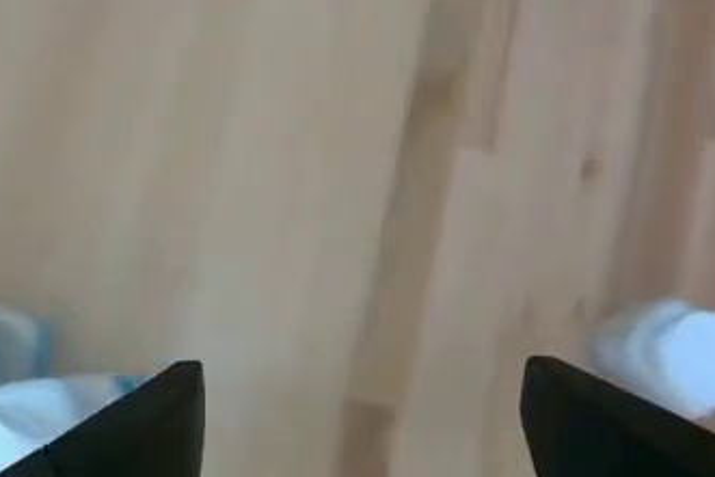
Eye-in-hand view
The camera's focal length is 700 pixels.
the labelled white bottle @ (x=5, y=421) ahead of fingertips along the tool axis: 0.047 m.
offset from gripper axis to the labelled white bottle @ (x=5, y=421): 0.080 m to the left, then 0.036 m down.
